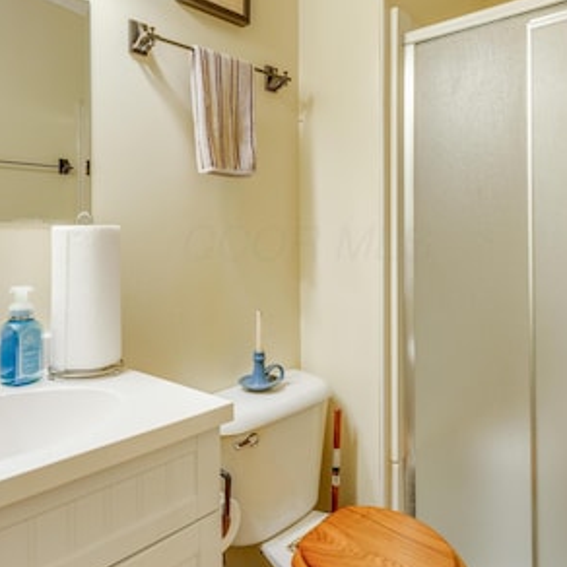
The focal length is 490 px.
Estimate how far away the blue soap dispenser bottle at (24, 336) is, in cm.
93.9
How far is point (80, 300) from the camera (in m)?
0.977
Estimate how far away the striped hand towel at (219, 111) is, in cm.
129.7
